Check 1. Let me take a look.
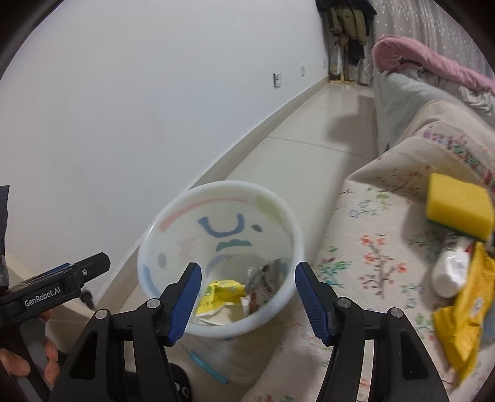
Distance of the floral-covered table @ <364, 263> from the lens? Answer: 5.4 inches
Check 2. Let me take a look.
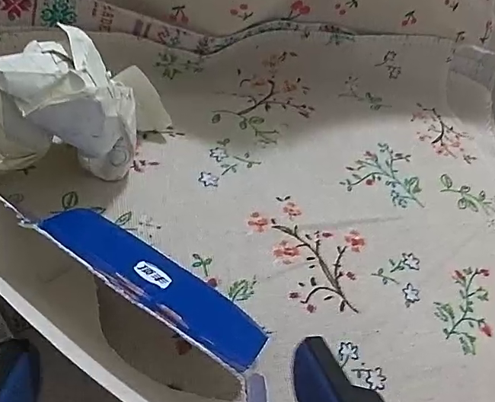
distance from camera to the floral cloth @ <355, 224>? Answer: 8.5 inches
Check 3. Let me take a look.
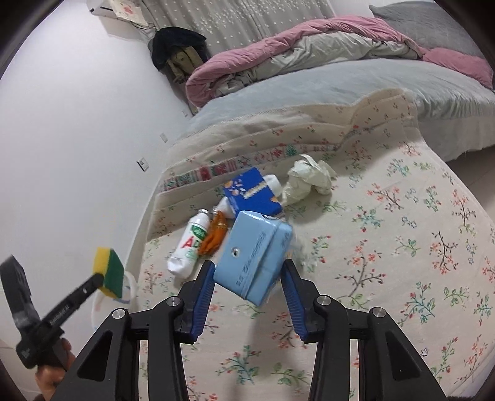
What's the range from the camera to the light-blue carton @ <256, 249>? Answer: 4.0 inches
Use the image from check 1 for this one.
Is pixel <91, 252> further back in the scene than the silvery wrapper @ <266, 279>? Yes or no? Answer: Yes
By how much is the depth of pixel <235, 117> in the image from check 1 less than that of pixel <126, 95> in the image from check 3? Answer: 12.9 inches
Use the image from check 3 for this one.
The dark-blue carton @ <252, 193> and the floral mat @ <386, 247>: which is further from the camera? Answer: The dark-blue carton
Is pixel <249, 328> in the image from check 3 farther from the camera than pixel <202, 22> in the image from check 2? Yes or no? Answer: No
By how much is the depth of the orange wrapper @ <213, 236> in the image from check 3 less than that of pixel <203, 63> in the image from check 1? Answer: 7.0 inches
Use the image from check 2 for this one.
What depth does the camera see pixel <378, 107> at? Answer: 11.3 inches
